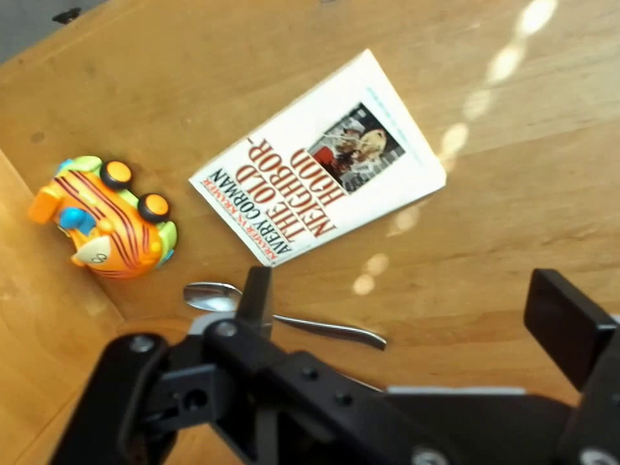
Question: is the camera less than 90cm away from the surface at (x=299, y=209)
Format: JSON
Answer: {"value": true}

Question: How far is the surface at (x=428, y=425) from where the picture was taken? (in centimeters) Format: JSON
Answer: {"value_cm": 8.5}

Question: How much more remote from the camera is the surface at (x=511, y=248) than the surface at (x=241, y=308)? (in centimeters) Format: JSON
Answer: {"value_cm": 23.5}

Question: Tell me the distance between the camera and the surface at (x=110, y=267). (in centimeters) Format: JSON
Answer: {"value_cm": 43.2}

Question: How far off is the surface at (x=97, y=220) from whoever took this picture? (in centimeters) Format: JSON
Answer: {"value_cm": 41.3}

